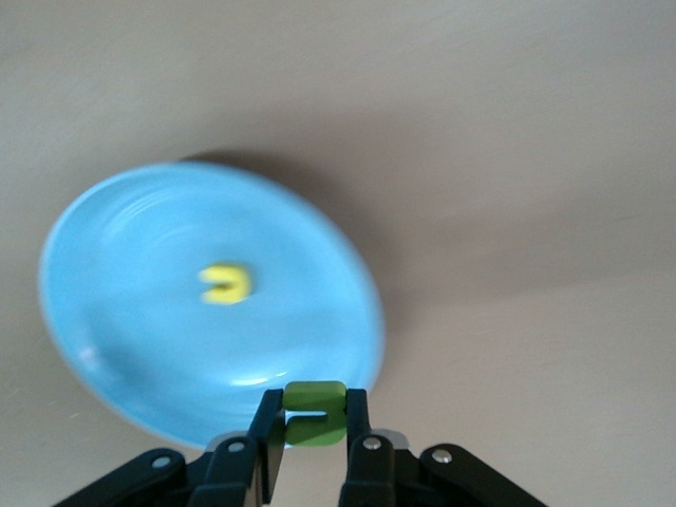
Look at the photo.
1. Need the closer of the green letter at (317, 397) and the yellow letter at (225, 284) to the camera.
The green letter, I think.
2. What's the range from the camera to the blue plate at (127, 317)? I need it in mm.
259 mm.
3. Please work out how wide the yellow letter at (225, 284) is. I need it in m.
0.027 m
